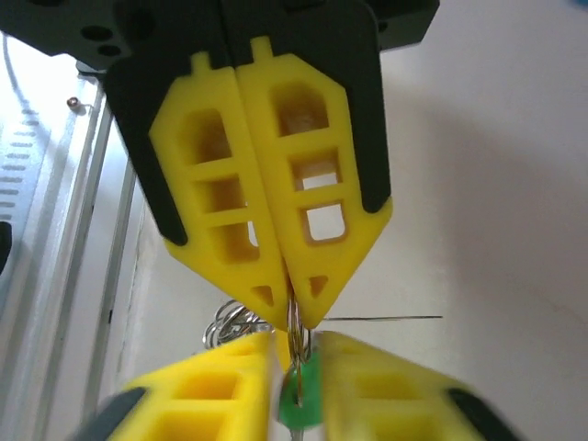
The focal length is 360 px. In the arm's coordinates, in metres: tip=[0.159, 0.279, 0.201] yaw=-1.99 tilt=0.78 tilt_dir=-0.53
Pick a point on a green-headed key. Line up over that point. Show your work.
Green-headed key: pixel (299, 400)
Spot straight below the gripper: (297, 349)
Error right in the image ≈ 0.001 m
Error up in the image ≈ -0.013 m
Image right, in the arm's axes = (cos(yaw), sin(yaw)) = (cos(-1.99), sin(-1.99)) = (-0.407, -0.913)
Image up, in the arm's axes = (-sin(yaw), cos(yaw)) = (0.913, -0.407)
Move = error right × image right + error up × image up = 0.001 × (-0.407, -0.913) + (-0.013) × (0.913, -0.407) = (-0.012, 0.004) m
New position = tip + move = (0.159, 0.279) + (-0.012, 0.004) = (0.147, 0.283) m
Distance to move = √((-0.012)² + 0.004²) = 0.013 m
Lined up before the move (within 0.02 m)? 0.013 < 0.02, so yes
